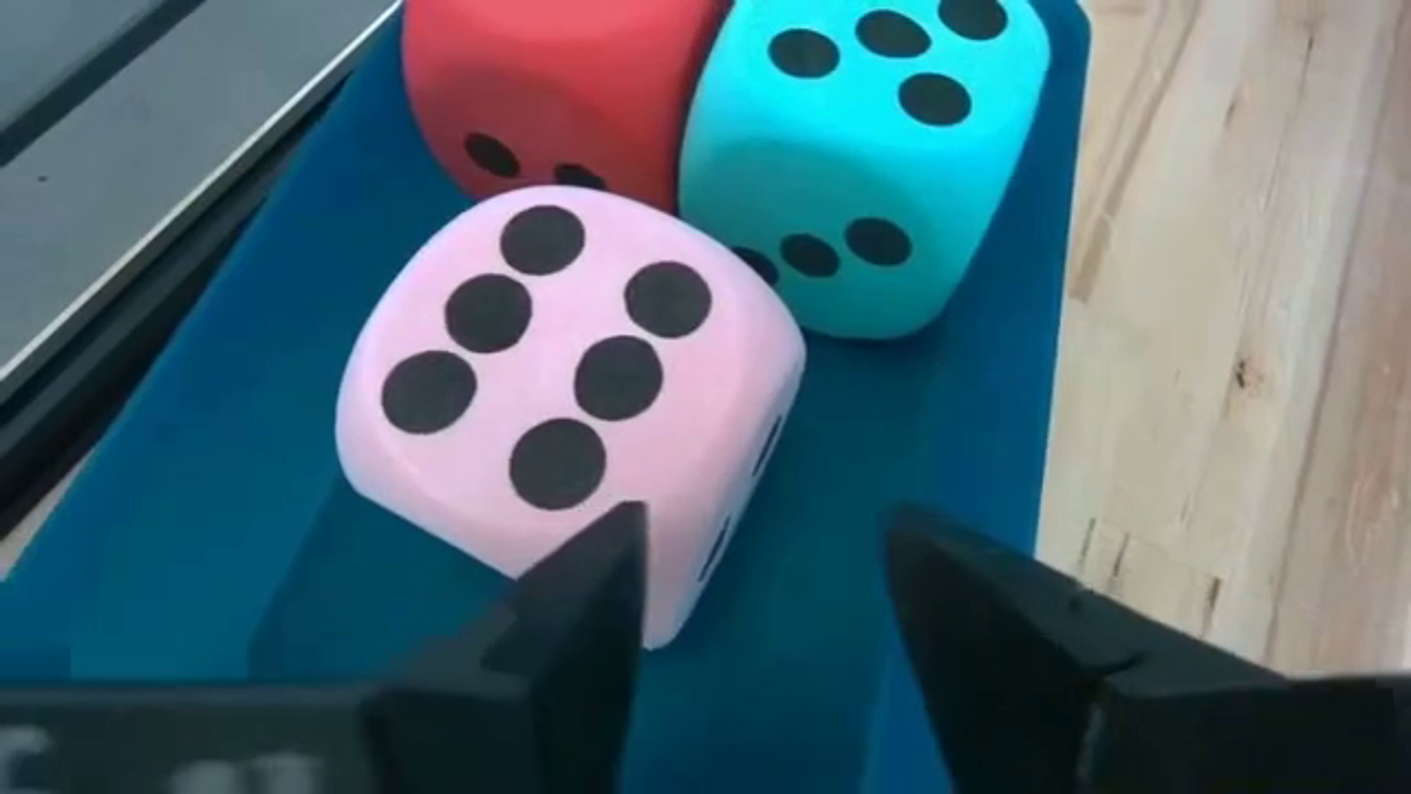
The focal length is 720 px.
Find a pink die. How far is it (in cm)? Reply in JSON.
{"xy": [576, 365], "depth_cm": 13.5}
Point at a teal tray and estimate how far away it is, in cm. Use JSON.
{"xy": [217, 570], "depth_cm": 17.4}
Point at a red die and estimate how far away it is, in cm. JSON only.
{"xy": [552, 80], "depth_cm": 17.3}
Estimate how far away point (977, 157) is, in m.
0.161
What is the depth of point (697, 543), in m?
0.130
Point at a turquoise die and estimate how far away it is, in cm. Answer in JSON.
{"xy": [865, 102], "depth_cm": 16.2}
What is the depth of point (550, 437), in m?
0.129
